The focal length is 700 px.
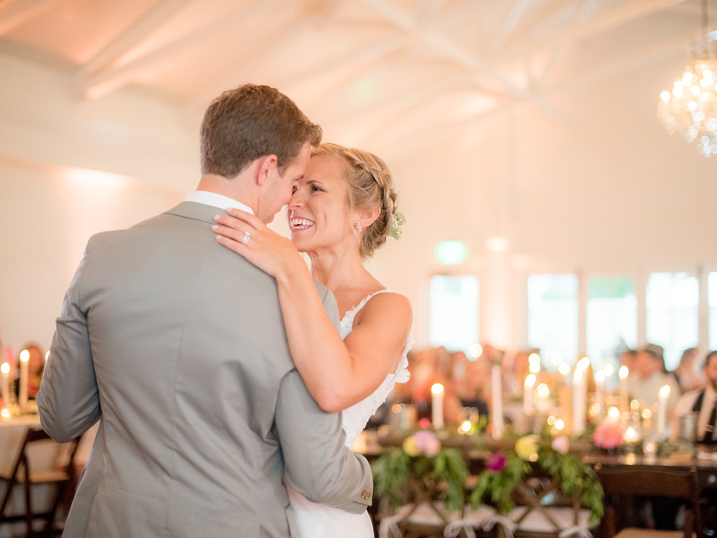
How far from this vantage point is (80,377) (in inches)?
56.0

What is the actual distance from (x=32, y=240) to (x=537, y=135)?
795cm

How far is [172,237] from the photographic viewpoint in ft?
4.36

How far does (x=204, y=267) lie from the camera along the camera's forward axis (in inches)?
51.2

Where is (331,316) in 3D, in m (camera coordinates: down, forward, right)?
(0.10, 1.42, -0.06)

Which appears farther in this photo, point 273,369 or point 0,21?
point 0,21

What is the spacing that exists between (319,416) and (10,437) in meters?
4.52

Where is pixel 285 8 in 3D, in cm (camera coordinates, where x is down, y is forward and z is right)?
(-268, 723, -76)

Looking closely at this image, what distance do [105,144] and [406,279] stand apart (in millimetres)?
6163

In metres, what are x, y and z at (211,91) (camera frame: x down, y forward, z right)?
(-2.06, 8.14, -1.71)

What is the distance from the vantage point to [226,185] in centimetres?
138

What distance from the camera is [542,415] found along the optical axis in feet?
15.4

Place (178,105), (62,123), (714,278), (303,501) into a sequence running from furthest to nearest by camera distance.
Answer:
(714,278), (178,105), (62,123), (303,501)

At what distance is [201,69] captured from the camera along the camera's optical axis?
791cm

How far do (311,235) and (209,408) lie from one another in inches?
27.7

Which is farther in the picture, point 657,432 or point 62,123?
point 62,123

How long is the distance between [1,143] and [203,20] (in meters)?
2.27

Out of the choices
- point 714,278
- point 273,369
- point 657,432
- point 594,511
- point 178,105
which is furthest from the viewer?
point 714,278

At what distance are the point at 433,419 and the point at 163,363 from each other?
149 inches

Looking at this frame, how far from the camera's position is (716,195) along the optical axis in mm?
10465

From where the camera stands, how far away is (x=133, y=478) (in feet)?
4.36

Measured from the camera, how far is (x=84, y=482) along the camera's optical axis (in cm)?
142
